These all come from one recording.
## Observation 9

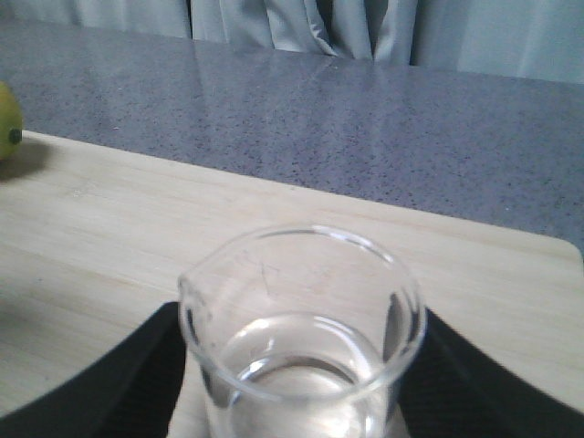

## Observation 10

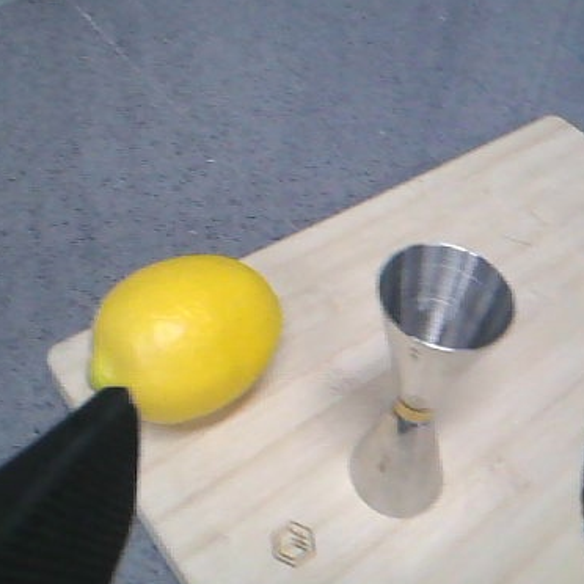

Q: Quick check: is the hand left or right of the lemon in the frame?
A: right
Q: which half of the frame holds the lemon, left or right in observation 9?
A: left
